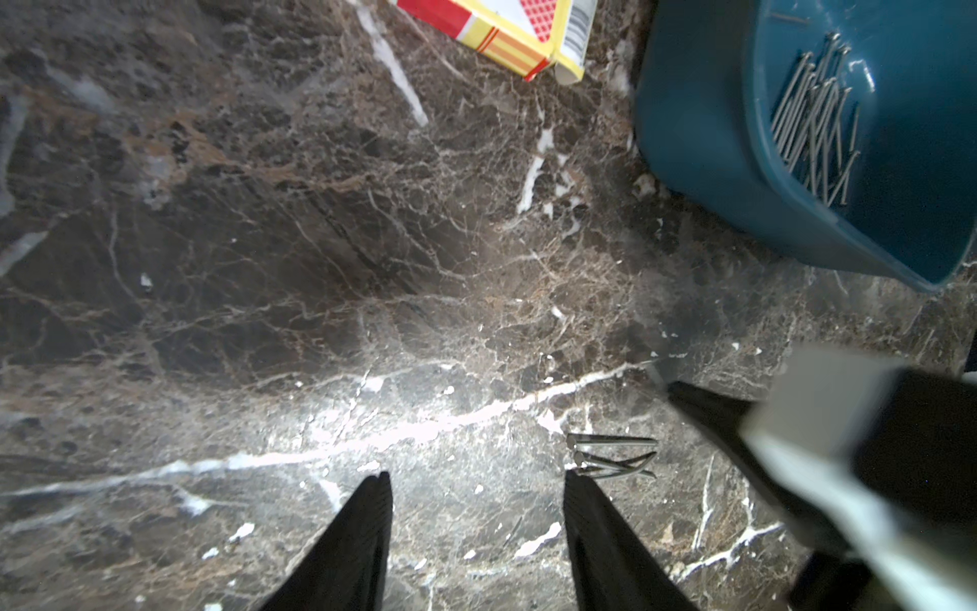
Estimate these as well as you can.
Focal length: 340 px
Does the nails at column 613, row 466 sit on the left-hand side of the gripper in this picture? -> nope
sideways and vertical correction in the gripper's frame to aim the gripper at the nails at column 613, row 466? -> It's 79 millimeters right and 87 millimeters down in the gripper's frame.
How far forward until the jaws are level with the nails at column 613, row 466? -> Around 77 millimeters forward.
